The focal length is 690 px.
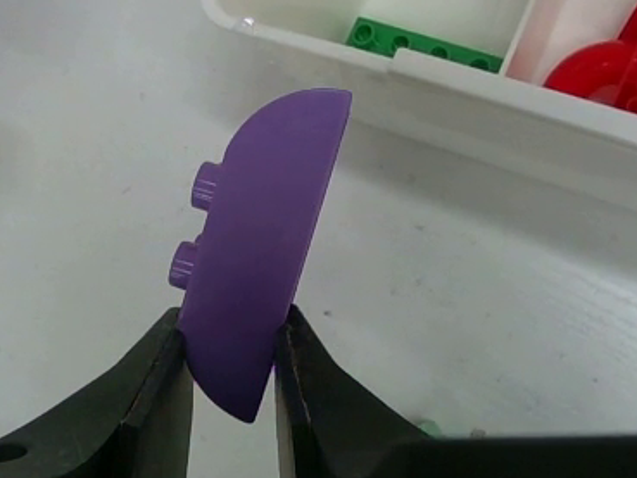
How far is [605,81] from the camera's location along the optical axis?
238 mm

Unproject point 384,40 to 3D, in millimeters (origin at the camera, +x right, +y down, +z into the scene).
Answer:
(25, -77, 268)

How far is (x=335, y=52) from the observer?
18.9cm

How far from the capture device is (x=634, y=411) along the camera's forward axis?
23.7 cm

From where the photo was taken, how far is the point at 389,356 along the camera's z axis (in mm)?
262

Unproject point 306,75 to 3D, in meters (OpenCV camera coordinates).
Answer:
(-0.004, -0.054, 0.227)

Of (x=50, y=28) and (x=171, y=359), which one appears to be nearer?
(x=171, y=359)

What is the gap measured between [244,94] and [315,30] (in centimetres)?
5.3

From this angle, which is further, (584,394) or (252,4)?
(584,394)

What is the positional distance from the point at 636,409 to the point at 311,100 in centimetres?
17.9

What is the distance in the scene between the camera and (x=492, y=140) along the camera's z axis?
0.720 ft

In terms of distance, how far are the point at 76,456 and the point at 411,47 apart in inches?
8.73

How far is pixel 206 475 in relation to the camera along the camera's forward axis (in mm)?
274

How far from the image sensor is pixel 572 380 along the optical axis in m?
0.244

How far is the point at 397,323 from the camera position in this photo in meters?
0.263

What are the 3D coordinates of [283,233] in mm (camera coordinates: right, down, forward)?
(-6, -1, 121)

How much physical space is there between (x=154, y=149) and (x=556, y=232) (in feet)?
0.568

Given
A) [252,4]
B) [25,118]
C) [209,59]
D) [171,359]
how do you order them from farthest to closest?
[25,118]
[209,59]
[252,4]
[171,359]

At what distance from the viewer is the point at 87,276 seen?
305 mm

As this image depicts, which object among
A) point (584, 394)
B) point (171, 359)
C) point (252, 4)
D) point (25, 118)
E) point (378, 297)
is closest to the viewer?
point (171, 359)

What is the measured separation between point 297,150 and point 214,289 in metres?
0.029

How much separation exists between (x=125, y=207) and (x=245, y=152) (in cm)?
20.0

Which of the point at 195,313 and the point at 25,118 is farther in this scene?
the point at 25,118
